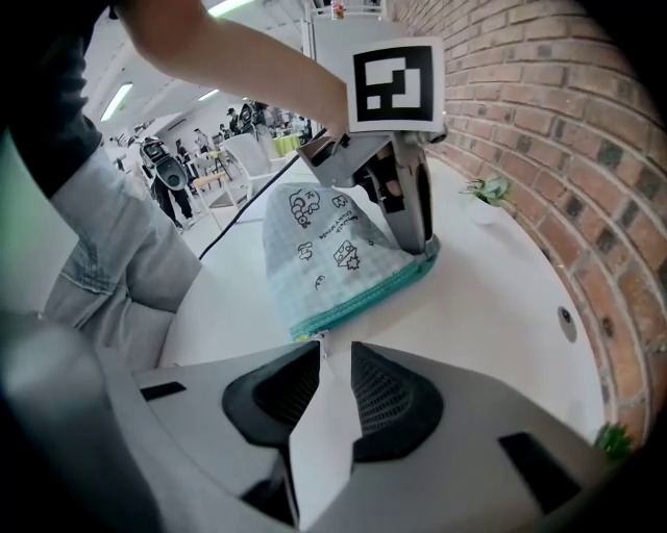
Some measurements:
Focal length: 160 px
Query: Find the depth of the pale checked pouch at (327, 245). I need it in millimetres. No need to be exact.
Result: 165 mm
Query: Find the depth of the point at (196, 262). I need it in millimetres. No need to be exact.
Result: 203 mm
Query: Find the depth of the point at (375, 309). I need it in millimetres. No need to be exact.
Result: 143 mm
Query: Find the depth of the point at (465, 290). I need it in millimetres. No need to be exact.
Result: 146 mm
Query: Find the depth of the point at (221, 218). I need it in millimetres. No need to be exact.
Result: 1168 mm
